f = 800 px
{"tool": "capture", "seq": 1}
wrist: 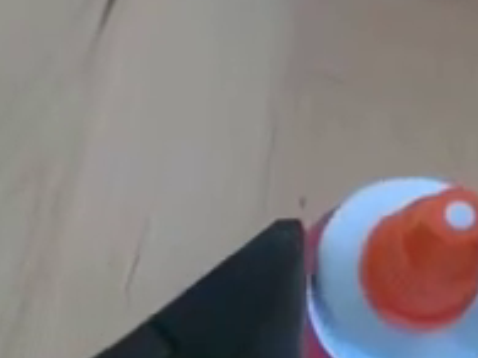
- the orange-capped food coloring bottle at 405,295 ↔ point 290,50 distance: 132 mm
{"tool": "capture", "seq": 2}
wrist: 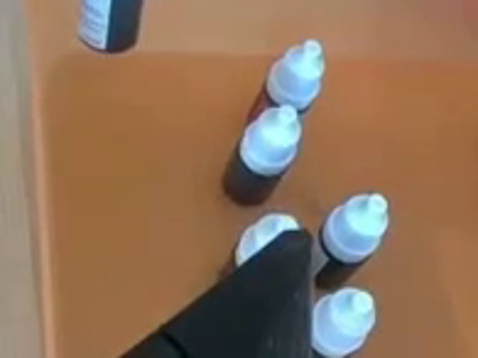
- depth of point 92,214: 267 mm
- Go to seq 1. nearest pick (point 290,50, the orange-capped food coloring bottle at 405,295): the orange-capped food coloring bottle at 405,295
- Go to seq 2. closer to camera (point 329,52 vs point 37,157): point 37,157
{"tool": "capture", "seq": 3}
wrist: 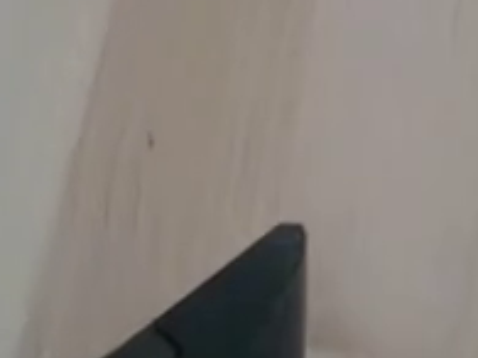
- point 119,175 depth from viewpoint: 179 mm
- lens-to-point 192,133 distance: 182 mm
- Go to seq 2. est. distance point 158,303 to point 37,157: 63 mm
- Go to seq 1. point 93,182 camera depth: 212 mm
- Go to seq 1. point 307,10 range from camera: 227 mm
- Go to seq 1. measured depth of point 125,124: 217 mm
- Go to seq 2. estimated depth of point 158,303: 258 mm
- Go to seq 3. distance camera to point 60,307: 168 mm
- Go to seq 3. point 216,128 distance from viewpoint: 183 mm
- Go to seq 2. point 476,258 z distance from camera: 297 mm
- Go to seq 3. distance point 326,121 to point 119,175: 48 mm
